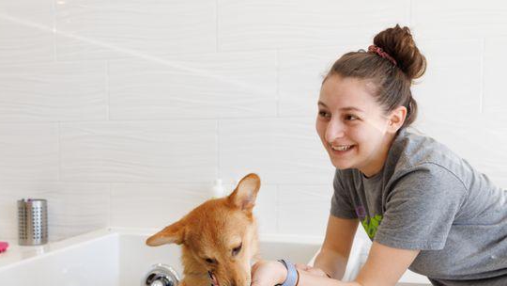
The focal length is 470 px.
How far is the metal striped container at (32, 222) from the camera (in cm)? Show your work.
Edges: (32, 198), (33, 245)
Actual size ≈ 20.6 cm
Size in the image = √((33 − 32)² + (245 − 198)²) = 47 px
Depth = focal length × actual size ÷ size in the image = 470 × 20.6 ÷ 47 = 206.0 cm
